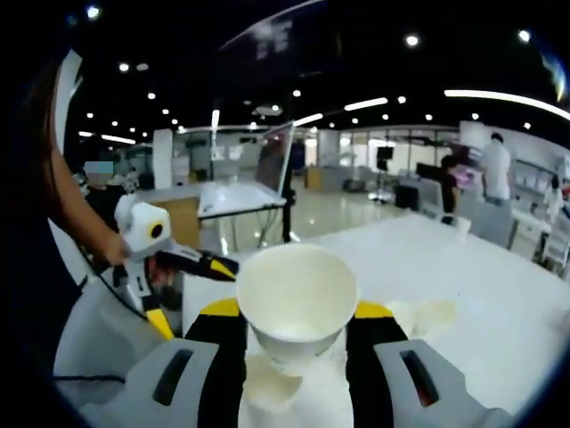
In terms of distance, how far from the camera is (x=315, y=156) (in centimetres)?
589.3

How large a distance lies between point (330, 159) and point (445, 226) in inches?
206.07

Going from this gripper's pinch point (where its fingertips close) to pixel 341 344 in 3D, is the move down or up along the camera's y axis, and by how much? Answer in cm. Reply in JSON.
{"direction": "down", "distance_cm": 15.9}

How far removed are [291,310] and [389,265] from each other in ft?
1.528

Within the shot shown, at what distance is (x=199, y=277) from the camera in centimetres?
42.7

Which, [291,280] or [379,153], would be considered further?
[379,153]

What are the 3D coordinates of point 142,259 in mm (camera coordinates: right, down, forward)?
(-202, 57, 187)

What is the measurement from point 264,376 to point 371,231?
699 mm

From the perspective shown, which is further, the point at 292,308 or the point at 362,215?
the point at 362,215

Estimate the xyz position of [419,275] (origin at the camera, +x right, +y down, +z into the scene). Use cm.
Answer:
(35.1, 16.4, 42.2)

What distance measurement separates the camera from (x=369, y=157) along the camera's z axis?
5380 mm

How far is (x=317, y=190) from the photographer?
5607 millimetres

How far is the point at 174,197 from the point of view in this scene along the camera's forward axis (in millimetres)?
1558

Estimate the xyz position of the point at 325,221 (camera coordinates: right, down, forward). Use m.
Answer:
(0.566, 0.081, 3.362)

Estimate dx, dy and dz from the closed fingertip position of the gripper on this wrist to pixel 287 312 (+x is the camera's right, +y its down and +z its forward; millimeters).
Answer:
(-16, 16, 1)

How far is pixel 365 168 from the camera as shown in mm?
5378

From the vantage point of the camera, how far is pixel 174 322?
264 mm

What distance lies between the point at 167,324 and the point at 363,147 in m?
6.177

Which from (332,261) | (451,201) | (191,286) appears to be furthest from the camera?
(451,201)

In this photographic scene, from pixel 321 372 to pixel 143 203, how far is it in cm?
35.6

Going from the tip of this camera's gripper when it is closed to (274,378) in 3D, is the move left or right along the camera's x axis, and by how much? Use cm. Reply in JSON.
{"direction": "left", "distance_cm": 3.5}

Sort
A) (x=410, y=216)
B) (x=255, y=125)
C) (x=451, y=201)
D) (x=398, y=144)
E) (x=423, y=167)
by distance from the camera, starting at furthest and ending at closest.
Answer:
1. (x=255, y=125)
2. (x=398, y=144)
3. (x=423, y=167)
4. (x=451, y=201)
5. (x=410, y=216)

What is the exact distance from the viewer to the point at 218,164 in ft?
19.084

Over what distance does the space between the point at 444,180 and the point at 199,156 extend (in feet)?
21.613

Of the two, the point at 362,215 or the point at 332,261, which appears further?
the point at 362,215

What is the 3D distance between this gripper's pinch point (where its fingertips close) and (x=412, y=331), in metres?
0.190

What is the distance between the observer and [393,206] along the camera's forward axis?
4372mm
